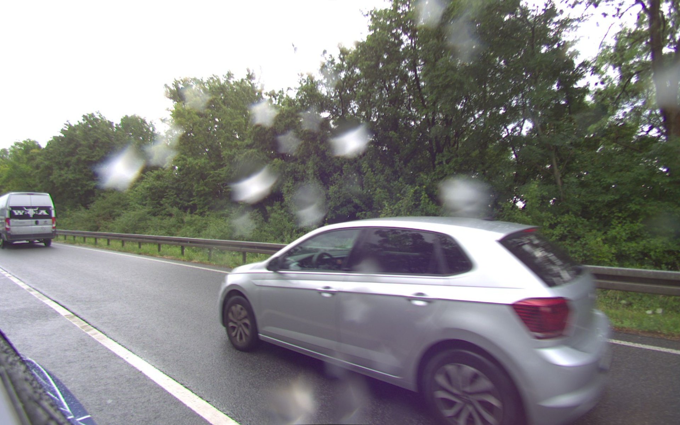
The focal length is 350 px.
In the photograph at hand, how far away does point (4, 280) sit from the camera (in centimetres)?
877

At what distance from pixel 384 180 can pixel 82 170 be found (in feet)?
103

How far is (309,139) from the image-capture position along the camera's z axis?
49.0 ft

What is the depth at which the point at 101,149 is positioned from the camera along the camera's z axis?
105ft

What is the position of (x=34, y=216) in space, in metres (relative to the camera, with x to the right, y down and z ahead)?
(-14.45, 0.22, 17.02)

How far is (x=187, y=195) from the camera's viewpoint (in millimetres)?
20761

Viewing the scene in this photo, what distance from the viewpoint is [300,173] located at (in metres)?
16.0

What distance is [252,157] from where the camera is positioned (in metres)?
16.5

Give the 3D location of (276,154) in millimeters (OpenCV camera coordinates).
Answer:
(-3546, -3339, 21429)

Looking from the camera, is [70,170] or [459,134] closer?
[459,134]

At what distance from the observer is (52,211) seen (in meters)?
17.6

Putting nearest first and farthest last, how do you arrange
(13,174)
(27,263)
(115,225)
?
1. (27,263)
2. (115,225)
3. (13,174)

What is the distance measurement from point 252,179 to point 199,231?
379 centimetres

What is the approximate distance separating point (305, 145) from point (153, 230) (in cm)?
1030

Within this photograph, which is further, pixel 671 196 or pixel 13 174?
pixel 13 174

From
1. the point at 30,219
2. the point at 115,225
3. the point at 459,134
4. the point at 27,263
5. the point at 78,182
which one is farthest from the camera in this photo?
the point at 78,182

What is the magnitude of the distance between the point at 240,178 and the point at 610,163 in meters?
14.6

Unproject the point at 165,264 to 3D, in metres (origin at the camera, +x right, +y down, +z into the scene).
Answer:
(-5.49, 1.67, 11.48)

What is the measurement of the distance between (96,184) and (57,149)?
5882 millimetres

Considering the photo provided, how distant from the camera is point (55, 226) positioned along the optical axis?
695 inches

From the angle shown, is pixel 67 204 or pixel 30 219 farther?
pixel 67 204

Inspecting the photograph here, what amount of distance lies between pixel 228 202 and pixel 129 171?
725 inches

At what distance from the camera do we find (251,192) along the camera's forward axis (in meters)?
17.4
